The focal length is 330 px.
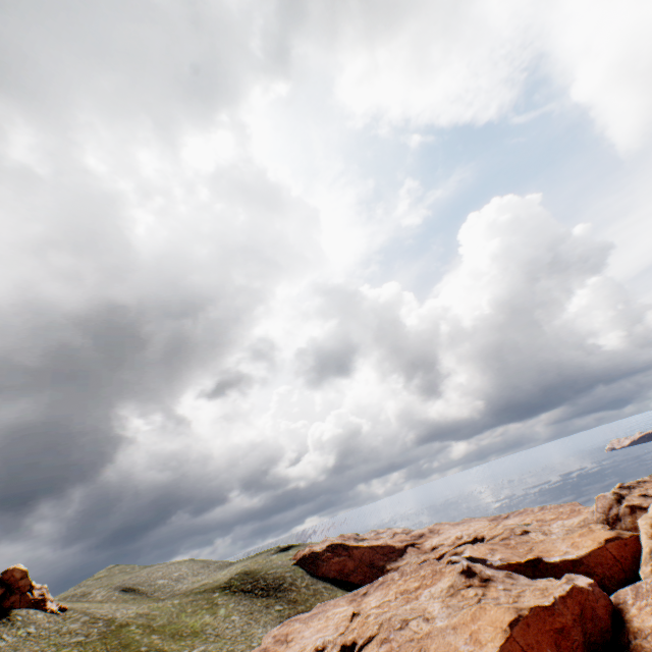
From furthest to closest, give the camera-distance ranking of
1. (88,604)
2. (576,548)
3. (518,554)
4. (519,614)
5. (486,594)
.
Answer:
(88,604) → (518,554) → (576,548) → (486,594) → (519,614)

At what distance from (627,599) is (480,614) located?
65.5 feet

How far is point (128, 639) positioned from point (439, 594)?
4869cm

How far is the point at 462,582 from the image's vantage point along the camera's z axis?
4853cm

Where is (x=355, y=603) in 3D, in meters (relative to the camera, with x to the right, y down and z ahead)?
(4.89, 46.78, 54.94)

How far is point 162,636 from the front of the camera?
51.5 meters

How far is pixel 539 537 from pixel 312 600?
44752 mm

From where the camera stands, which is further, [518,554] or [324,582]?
[324,582]

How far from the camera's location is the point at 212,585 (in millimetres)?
70750

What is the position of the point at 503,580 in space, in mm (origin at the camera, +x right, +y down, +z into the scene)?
(25817, 36913, 47344)

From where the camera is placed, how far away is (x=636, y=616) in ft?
123

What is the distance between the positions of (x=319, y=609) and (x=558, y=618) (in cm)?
3701

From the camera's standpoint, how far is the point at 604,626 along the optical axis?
3853 centimetres

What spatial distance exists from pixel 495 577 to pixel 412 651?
1980cm

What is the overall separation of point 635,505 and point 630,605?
30787 millimetres

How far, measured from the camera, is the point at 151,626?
54.5 meters

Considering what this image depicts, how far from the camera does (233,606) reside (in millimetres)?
59344

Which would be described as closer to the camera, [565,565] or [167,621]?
[565,565]

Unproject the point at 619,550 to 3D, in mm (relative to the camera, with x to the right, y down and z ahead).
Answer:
(45022, 34410, 49938)

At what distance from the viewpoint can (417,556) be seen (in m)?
73.0

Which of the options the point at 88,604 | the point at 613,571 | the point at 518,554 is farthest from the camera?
the point at 88,604

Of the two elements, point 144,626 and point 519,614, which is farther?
point 144,626

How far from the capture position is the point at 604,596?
133 ft
